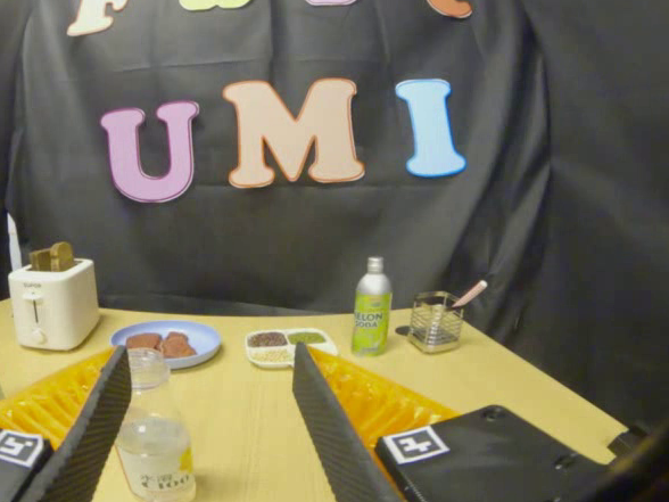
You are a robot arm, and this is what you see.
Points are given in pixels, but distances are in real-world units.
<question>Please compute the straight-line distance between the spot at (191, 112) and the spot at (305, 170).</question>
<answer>37.3 centimeters</answer>
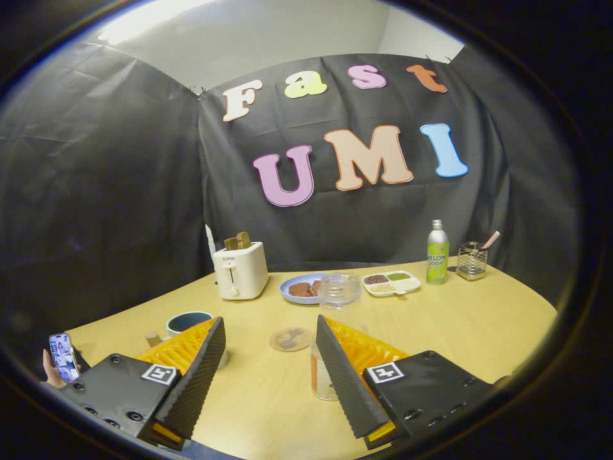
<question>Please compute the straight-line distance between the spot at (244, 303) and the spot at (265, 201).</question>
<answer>65.1 centimeters</answer>
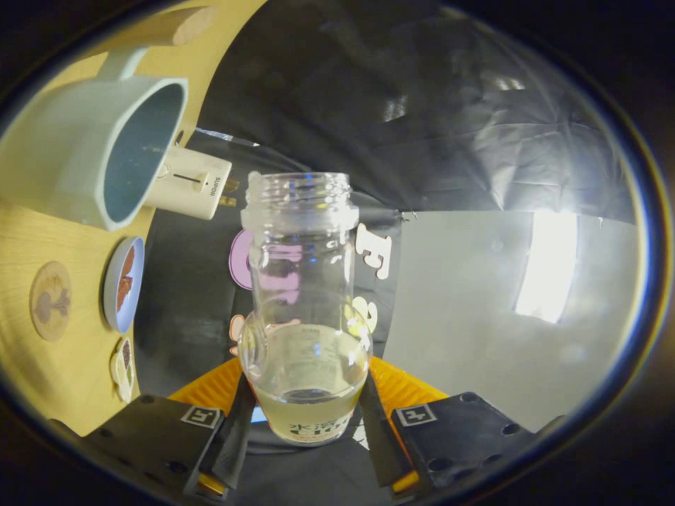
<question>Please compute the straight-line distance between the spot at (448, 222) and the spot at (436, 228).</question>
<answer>11.0 centimeters</answer>
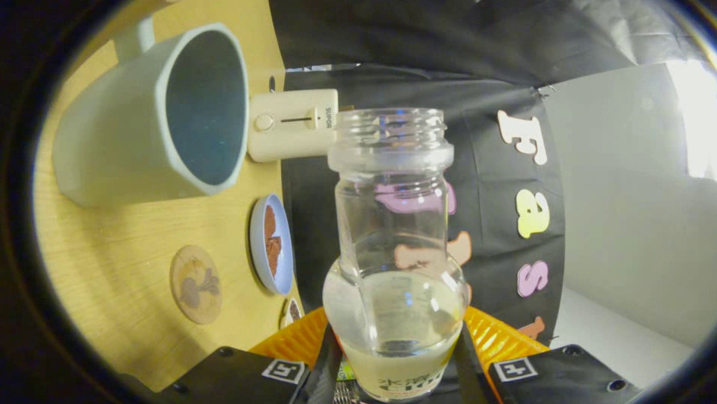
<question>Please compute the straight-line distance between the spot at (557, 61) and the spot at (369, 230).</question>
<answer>135.2 centimeters</answer>
